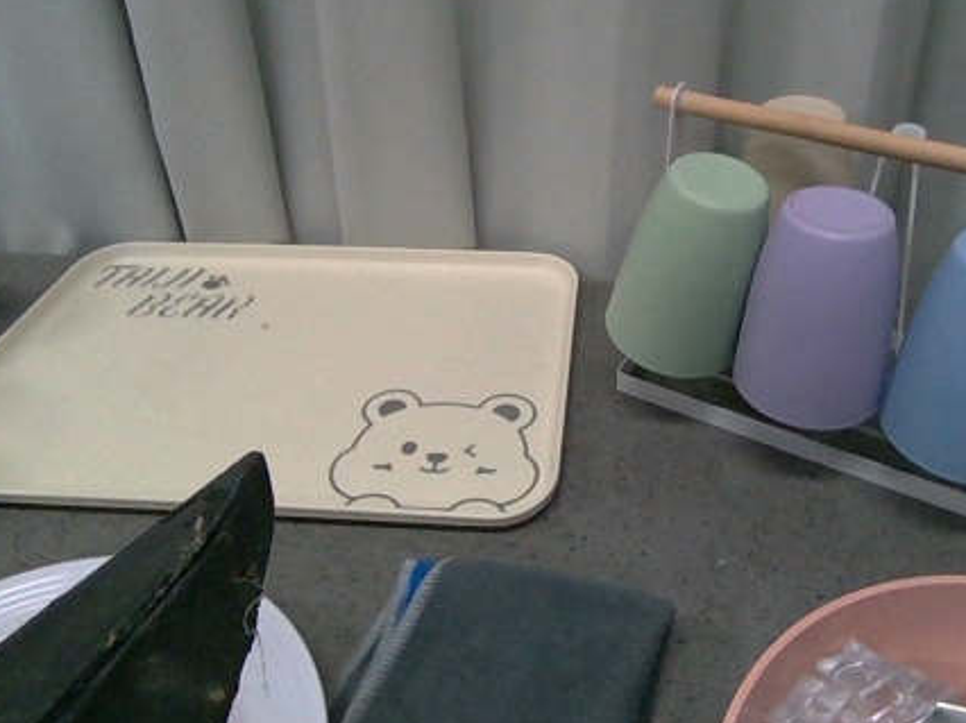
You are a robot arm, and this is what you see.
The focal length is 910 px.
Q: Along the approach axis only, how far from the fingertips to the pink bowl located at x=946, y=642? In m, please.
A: about 0.136m
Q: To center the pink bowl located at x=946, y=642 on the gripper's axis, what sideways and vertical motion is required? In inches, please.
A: right by 5.2in, down by 8.1in
